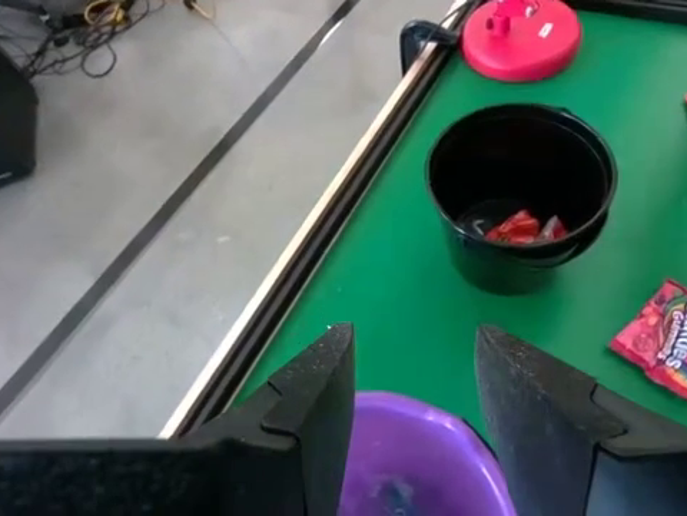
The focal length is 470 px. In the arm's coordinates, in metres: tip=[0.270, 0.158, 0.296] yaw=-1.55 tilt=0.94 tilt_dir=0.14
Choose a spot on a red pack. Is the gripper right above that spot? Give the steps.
Red pack: pixel (683, 331)
Spot straight below the gripper: (449, 477)
Gap right in the image ≈ 0.199 m
Gap up in the image ≈ 0.116 m
Image right, in the arm's axes = (cos(yaw), sin(yaw)) = (cos(-1.55), sin(-1.55)) = (0.021, -1.000)
Image up, in the arm's axes = (-sin(yaw), cos(yaw)) = (1.000, 0.021)
Move = gap right × image right + gap up × image up = 0.199 × (0.021, -1.000) + 0.116 × (1.000, 0.021) = (0.120, -0.197) m
New position = tip + move = (0.270, 0.158) + (0.120, -0.197) = (0.390, -0.039) m
Distance to move = √(0.120² + (-0.197)²) = 0.231 m
Lined up (within 0.02 m)? 0.231 ≥ 0.02, so no
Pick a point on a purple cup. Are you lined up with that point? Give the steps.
Purple cup: pixel (422, 470)
Spot straight below the gripper: (449, 477)
Gap right in the image ≈ -0.019 m
Gap up in the image ≈ 0.013 m
Image right, in the arm's axes = (cos(yaw), sin(yaw)) = (cos(-1.55), sin(-1.55)) = (0.021, -1.000)
Image up, in the arm's axes = (-sin(yaw), cos(yaw)) = (1.000, 0.021)
Move = gap right × image right + gap up × image up = -0.019 × (0.021, -1.000) + 0.013 × (1.000, 0.021) = (0.013, 0.019) m
New position = tip + move = (0.270, 0.158) + (0.013, 0.019) = (0.283, 0.177) m
Distance to move = √(0.013² + 0.019²) = 0.023 m
Lined up (within 0.02 m)? 0.023 ≥ 0.02, so no
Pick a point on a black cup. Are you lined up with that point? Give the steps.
Black cup: pixel (518, 158)
Spot straight below the gripper: (449, 477)
Gap right in the image ≈ 0.090 m
Gap up in the image ≈ 0.280 m
Image right, in the arm's axes = (cos(yaw), sin(yaw)) = (cos(-1.55), sin(-1.55)) = (0.021, -1.000)
Image up, in the arm's axes = (-sin(yaw), cos(yaw)) = (1.000, 0.021)
Move = gap right × image right + gap up × image up = 0.090 × (0.021, -1.000) + 0.280 × (1.000, 0.021) = (0.282, -0.084) m
New position = tip + move = (0.270, 0.158) + (0.282, -0.084) = (0.552, 0.074) m
Distance to move = √(0.282² + (-0.084)²) = 0.294 m
Lined up (within 0.02 m)? 0.294 ≥ 0.02, so no
